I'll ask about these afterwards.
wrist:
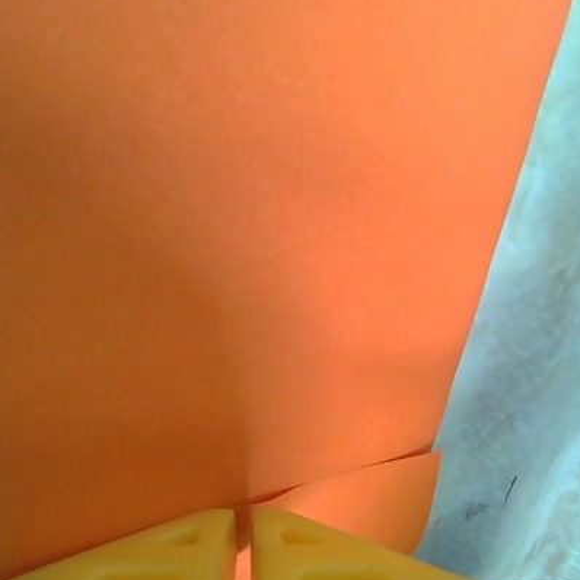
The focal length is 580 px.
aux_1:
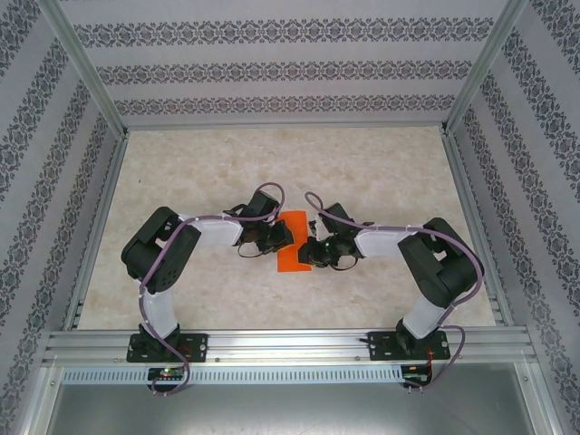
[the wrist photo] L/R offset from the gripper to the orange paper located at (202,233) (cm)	0.5 to the left
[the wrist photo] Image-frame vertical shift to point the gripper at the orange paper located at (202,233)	up
